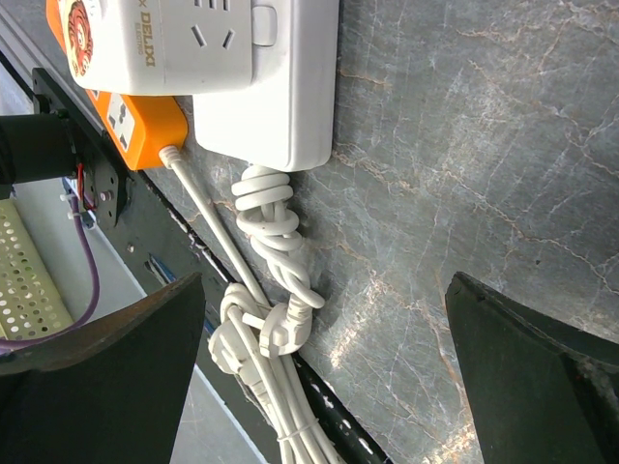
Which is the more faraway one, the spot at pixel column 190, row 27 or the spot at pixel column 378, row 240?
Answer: The spot at pixel column 378, row 240.
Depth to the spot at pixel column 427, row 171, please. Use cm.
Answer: 17.4 cm.
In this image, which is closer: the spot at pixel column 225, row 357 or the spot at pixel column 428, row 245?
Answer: The spot at pixel column 428, row 245.
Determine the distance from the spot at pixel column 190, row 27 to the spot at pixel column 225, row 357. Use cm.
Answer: 19.1 cm.
